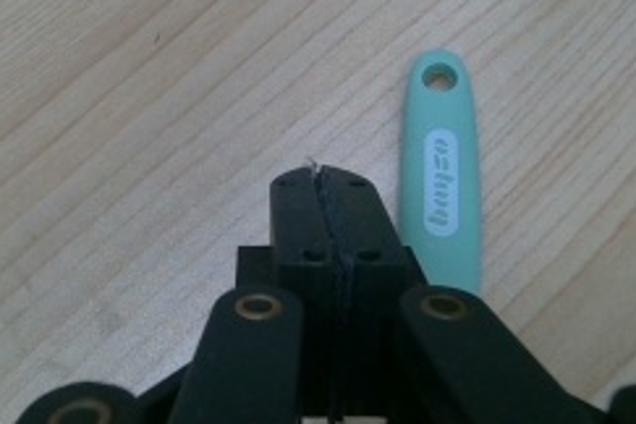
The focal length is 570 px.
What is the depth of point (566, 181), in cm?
12.9
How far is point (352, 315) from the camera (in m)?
0.079
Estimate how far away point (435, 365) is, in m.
0.062
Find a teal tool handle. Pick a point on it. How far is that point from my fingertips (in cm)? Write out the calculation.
Where the fingertips would meet: pixel (307, 221), depth ≈ 11.4 cm
Teal tool handle: pixel (443, 171), depth ≈ 12.7 cm
Forward = object depth - fingertip depth = 12.7 - 11.4 = 1.3 cm
Right of the fingertips ≈ 3.1 cm
Down from the fingertips ≈ -1.0 cm
Total distance = √(forward² + right² + down²) = √(1.3² + 3.1² + (-1.0)²) = 3.5 cm
